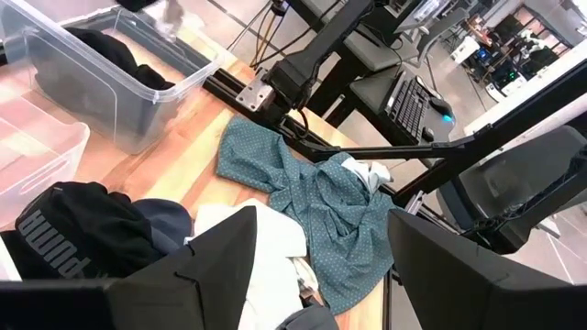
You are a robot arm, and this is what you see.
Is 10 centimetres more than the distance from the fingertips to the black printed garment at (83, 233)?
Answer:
no
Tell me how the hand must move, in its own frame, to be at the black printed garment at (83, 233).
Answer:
22.5 centimetres to the left, 10.7 centimetres down, 15.9 centimetres forward
